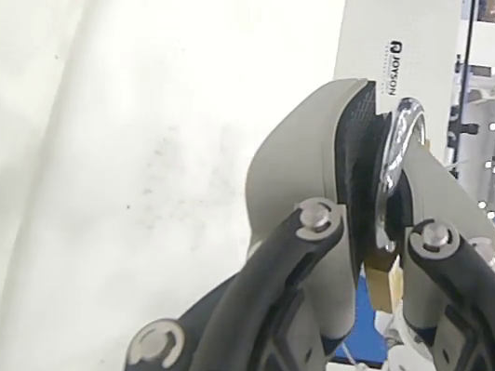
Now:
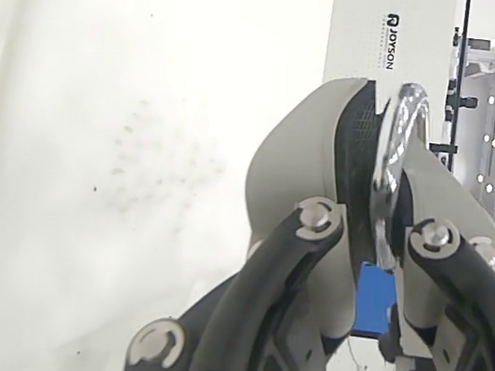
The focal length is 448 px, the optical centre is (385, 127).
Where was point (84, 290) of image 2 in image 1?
[112, 302]
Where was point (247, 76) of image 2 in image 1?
[261, 104]
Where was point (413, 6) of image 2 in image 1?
[416, 34]
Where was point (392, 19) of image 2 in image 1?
[395, 45]
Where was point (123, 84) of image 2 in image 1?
[155, 112]
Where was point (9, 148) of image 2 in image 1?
[61, 169]
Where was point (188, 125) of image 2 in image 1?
[208, 150]
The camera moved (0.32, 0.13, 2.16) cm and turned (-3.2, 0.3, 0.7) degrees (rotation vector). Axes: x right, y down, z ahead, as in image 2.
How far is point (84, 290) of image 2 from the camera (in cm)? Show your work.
Match in image 1: (112, 302)
Lens distortion: too large to triangulate
Estimated depth ≈ 21.0 cm
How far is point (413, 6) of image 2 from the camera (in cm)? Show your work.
Match in image 1: (416, 34)
Lens distortion: small
With the camera's turn undone = (416, 34) rotated by (3.2, -0.3, -0.7) degrees = (413, 7)
Shift in y = 7 − 6 = 1 px, too small to triangulate
Estimated depth ≈ 313.9 cm
